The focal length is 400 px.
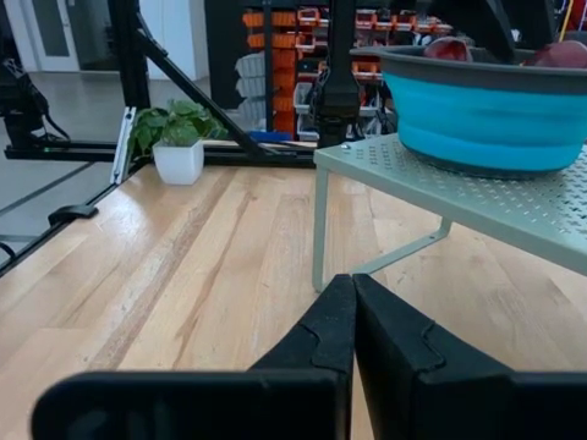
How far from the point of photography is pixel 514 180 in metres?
0.284

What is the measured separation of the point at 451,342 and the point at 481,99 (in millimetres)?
220

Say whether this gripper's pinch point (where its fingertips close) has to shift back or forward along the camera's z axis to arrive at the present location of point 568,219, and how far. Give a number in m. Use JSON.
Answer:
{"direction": "forward", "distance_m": 0.118}

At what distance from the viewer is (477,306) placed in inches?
15.49

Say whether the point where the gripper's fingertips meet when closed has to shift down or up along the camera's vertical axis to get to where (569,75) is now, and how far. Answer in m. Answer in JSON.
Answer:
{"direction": "up", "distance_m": 0.101}

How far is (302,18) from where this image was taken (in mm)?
2326

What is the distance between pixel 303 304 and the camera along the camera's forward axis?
397mm

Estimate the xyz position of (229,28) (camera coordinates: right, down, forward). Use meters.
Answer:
(-0.599, -1.796, 3.738)

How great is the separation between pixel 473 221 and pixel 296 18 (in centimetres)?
247.9

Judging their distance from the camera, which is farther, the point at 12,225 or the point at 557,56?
the point at 12,225

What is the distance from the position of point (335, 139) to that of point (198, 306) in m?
0.459

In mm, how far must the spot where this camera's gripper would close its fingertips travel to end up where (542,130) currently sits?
213

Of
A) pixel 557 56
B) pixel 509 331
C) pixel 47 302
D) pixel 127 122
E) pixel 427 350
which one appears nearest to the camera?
pixel 427 350

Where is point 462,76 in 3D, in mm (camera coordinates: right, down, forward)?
(104, -88, 238)

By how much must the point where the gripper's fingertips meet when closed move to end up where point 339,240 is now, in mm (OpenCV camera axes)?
(45, 7, 407)

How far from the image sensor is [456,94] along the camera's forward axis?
24.9 centimetres

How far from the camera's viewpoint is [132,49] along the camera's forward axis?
2.275 ft

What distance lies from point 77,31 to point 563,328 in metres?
6.207

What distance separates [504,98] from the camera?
0.235 metres

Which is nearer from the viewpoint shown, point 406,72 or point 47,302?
point 406,72

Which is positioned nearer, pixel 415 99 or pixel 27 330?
pixel 415 99

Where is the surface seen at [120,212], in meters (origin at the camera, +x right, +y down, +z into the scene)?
(-0.254, -0.012, 0.592)

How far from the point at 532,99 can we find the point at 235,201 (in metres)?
0.466

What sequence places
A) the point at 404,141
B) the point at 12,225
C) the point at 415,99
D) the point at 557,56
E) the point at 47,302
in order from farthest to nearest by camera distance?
1. the point at 12,225
2. the point at 47,302
3. the point at 404,141
4. the point at 415,99
5. the point at 557,56

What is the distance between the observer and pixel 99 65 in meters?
5.345

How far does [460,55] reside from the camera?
345mm

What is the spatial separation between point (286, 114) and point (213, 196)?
2277 millimetres
